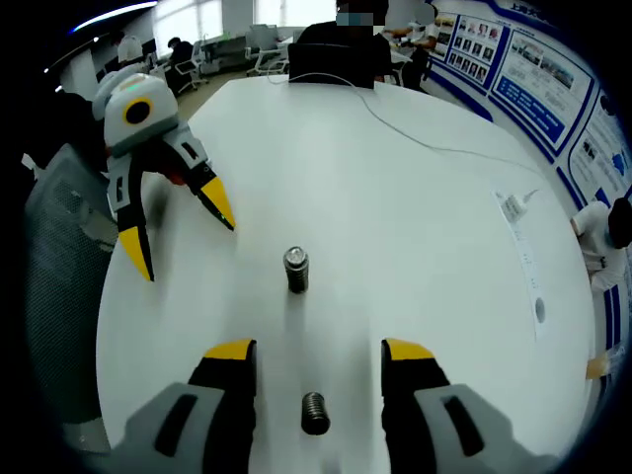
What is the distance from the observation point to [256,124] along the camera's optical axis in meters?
0.293

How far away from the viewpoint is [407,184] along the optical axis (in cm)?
24.3

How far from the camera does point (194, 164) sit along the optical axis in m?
0.153

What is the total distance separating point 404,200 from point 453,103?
126.36 inches

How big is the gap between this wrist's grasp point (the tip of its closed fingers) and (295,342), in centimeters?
3.5

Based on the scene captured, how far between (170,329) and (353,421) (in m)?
0.173

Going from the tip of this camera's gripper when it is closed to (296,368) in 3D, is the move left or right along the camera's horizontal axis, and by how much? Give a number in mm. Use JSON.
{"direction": "left", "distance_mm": 21}

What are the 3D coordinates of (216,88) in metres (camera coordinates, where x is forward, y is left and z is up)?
(2.182, 1.537, 2.326)

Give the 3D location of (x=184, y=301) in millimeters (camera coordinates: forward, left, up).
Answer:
(154, 122, -52)

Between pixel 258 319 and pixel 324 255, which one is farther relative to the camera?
pixel 324 255

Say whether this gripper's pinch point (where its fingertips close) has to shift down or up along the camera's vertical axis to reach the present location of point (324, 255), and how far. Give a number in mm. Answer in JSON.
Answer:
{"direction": "up", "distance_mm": 51}

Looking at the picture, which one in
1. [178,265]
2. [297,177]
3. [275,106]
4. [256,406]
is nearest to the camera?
[256,406]

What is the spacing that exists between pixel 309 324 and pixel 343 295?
3.7 centimetres

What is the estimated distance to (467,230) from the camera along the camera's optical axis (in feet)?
0.709

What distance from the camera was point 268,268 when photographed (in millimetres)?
177

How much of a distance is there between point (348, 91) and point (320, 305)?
19.14 inches

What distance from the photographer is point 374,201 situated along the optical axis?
0.223m

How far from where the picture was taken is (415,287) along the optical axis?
176 millimetres

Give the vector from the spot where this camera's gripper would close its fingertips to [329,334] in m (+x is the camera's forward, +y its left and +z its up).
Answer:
(0.028, -0.004, -0.009)

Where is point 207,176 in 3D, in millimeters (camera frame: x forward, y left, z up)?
(164, 102, 62)

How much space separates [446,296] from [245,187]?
0.805ft

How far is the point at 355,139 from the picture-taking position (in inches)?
11.17

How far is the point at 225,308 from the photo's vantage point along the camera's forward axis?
15.6 centimetres

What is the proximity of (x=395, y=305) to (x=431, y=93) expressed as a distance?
12.684ft

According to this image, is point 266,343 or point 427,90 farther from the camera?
point 427,90

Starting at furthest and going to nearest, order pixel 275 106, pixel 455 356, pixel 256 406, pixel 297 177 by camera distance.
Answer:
pixel 275 106
pixel 297 177
pixel 455 356
pixel 256 406
